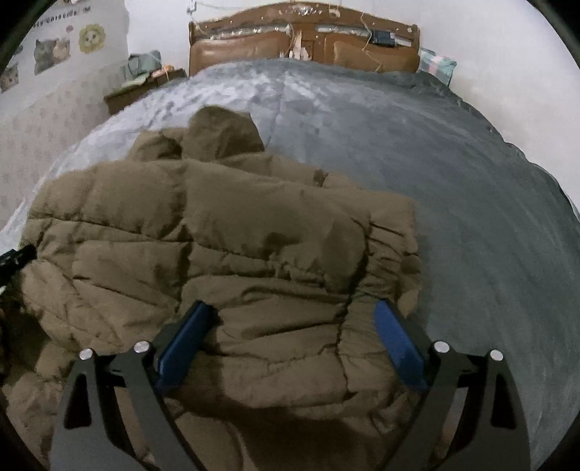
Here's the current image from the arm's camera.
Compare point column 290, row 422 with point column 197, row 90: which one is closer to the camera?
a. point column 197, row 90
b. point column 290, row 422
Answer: b
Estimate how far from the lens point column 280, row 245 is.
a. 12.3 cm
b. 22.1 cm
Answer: a
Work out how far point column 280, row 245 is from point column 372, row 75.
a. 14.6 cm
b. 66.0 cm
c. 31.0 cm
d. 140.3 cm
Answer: d
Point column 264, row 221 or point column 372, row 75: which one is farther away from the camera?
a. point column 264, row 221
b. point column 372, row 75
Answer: b
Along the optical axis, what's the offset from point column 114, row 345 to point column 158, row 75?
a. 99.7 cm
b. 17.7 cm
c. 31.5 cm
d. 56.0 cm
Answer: a
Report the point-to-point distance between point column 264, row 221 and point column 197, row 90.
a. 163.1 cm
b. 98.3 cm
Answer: b
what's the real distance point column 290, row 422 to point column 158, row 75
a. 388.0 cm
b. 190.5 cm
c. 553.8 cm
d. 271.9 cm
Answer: b
